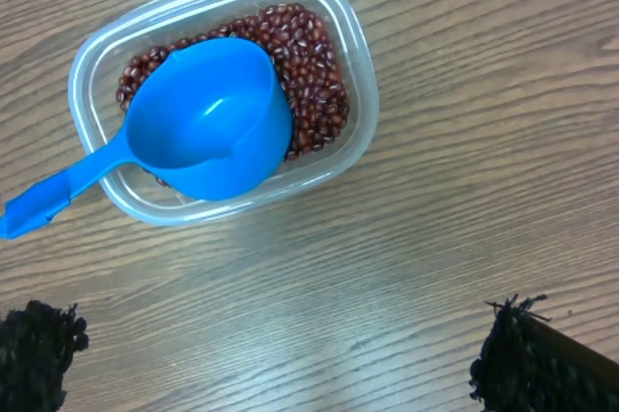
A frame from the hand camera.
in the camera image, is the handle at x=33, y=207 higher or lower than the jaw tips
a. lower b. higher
b
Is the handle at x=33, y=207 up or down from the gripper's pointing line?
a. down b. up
a
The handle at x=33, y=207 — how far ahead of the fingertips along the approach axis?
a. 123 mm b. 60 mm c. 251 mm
a
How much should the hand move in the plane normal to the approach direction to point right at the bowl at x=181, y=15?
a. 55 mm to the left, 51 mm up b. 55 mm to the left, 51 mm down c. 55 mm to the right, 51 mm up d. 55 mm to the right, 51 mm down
a
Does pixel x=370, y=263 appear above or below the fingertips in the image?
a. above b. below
a
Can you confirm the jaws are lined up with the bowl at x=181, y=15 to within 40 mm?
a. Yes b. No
b
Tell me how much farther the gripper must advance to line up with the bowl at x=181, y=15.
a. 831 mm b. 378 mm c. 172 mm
c
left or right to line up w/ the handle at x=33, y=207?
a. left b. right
a
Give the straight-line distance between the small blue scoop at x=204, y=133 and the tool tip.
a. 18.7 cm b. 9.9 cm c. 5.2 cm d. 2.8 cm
a
